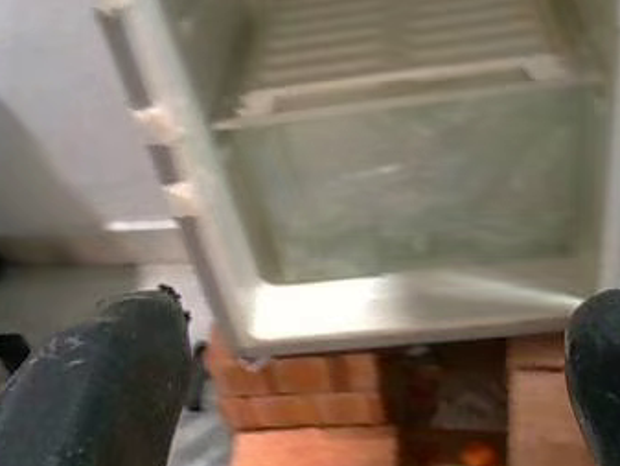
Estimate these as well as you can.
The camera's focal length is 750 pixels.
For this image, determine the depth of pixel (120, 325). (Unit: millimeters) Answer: 83mm
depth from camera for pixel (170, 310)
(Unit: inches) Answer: 3.9in
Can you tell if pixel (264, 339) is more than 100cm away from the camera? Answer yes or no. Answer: no
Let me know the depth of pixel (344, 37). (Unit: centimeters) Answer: 81.6cm
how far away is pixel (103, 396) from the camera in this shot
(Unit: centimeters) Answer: 7.0cm
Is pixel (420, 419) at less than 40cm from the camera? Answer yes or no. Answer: no
